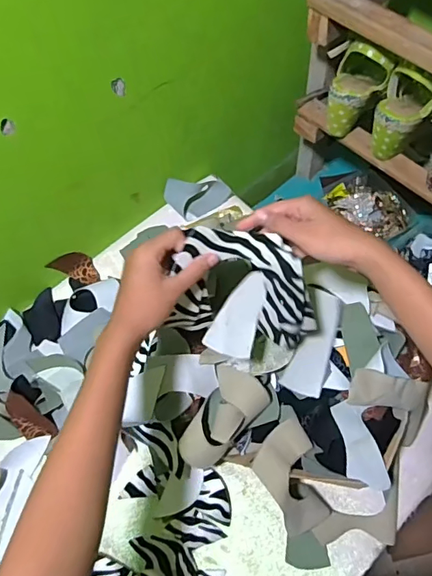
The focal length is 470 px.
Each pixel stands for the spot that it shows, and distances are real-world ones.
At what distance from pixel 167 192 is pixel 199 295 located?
368 millimetres

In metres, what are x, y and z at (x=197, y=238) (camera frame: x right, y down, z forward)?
(-0.018, -0.049, 0.464)

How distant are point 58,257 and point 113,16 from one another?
374mm

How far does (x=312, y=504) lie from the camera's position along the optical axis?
0.584 meters

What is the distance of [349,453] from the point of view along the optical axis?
0.519 metres

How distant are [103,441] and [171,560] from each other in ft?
1.003

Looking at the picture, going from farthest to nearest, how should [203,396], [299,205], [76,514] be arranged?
[203,396]
[299,205]
[76,514]

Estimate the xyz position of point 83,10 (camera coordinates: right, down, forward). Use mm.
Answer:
(-150, -313, 533)

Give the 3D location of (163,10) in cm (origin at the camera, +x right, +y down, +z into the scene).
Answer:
(-6.8, -35.6, 60.2)

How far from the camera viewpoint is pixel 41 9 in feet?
1.664

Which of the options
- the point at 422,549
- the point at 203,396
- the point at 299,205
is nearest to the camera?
the point at 299,205

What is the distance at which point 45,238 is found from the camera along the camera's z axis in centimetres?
74.1

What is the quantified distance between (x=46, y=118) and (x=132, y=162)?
0.152 m

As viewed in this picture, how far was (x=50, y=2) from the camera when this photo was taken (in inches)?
19.92

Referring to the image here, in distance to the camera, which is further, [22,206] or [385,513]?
[22,206]

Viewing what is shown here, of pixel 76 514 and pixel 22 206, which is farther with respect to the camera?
pixel 22 206

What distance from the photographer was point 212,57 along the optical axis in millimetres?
703

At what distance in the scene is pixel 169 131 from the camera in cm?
74.1

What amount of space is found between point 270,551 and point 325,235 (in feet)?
1.397

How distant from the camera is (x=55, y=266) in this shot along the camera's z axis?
77.6 centimetres

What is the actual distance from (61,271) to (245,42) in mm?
468

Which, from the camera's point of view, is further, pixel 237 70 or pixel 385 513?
pixel 237 70

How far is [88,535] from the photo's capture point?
359mm
